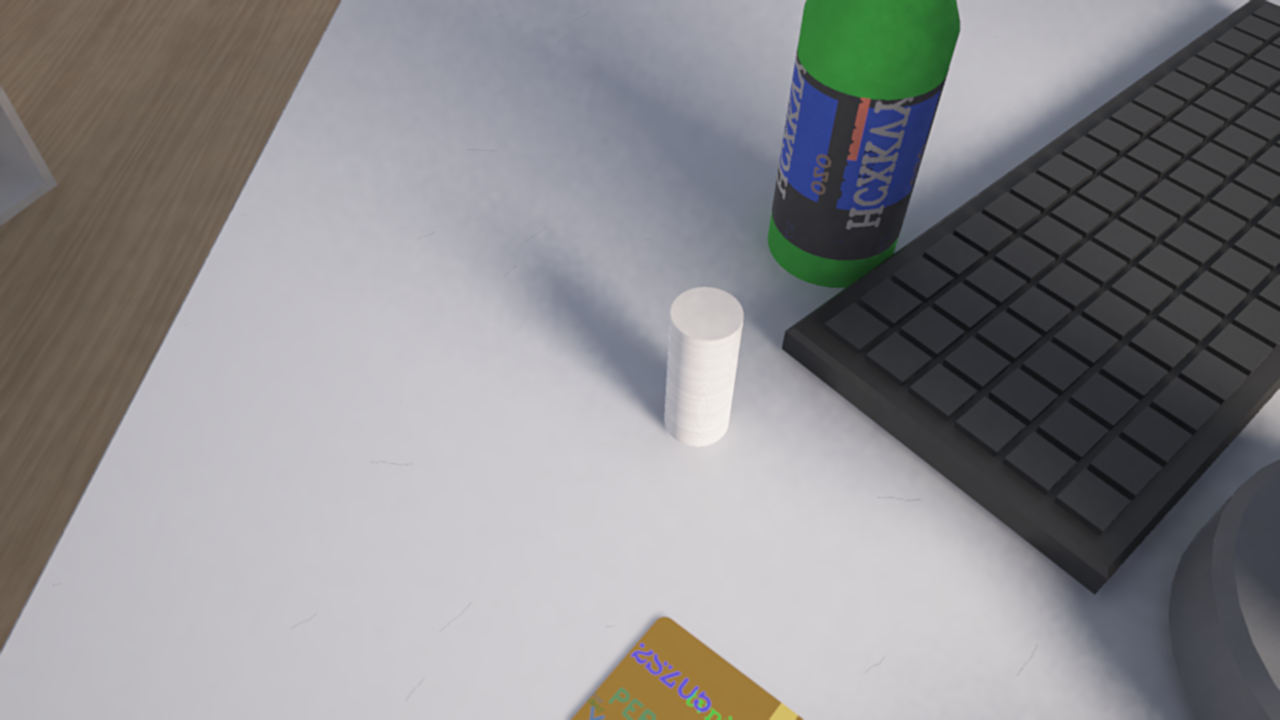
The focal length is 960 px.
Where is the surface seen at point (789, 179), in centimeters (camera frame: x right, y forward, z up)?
(5.5, 35.4, 6.7)

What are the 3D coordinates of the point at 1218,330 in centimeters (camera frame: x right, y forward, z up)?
(20.9, 34.6, 1.1)

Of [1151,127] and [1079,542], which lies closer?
[1079,542]

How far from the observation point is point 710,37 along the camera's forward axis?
490 millimetres

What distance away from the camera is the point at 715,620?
0.286 meters

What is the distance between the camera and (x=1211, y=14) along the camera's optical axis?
51.2 cm

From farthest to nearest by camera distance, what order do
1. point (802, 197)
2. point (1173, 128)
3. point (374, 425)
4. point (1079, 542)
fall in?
1. point (1173, 128)
2. point (802, 197)
3. point (374, 425)
4. point (1079, 542)

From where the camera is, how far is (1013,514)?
0.987ft

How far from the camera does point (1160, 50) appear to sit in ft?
1.604

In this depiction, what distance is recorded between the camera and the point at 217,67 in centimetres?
177.4

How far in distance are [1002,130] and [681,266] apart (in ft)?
0.580

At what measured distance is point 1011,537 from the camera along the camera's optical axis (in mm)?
306

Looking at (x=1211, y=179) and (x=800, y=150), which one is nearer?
(x=800, y=150)

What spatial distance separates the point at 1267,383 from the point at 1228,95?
0.175 meters

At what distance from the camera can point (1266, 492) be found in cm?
27.7

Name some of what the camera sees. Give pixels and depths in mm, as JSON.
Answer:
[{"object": "cylinder", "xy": [701, 364], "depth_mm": 293}]

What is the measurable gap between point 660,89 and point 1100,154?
0.649ft

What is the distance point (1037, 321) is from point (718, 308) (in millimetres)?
128
